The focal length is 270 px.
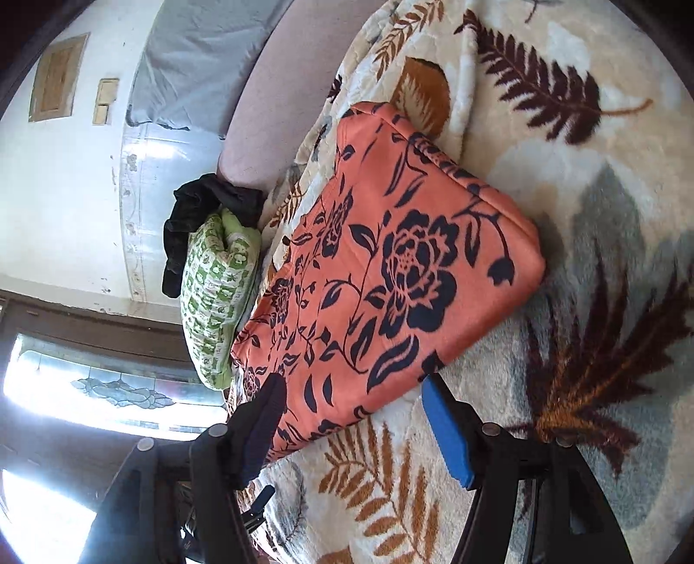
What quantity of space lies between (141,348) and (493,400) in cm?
143.7

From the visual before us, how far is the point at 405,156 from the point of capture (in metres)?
0.158

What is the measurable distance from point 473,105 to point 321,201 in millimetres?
204

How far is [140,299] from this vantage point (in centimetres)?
108.8

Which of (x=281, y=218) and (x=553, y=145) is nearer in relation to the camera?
(x=553, y=145)

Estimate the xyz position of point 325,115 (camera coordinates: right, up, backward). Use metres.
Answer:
(-0.048, 0.347, -0.395)

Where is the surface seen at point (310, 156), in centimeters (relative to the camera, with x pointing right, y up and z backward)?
(-7.8, 28.2, -44.4)

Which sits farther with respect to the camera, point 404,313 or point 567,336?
point 404,313

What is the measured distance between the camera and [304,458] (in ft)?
0.921

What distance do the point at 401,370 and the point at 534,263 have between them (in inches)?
3.51

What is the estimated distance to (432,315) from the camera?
5.03 inches

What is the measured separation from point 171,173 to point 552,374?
1023 millimetres

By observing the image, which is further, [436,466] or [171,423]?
[171,423]

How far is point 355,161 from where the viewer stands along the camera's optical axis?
0.736ft

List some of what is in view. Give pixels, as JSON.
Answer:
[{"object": "bright window", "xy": [109, 382]}]

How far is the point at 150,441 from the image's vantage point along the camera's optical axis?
0.202 ft

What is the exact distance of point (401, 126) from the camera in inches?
6.57

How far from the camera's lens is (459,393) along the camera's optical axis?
13.3 cm
